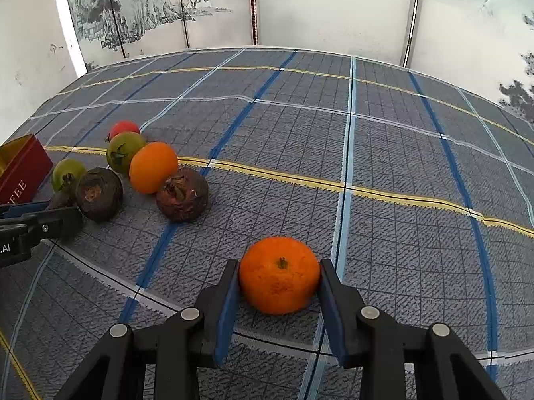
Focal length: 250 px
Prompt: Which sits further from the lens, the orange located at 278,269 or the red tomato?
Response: The red tomato

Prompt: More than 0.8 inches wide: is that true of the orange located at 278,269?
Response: Yes

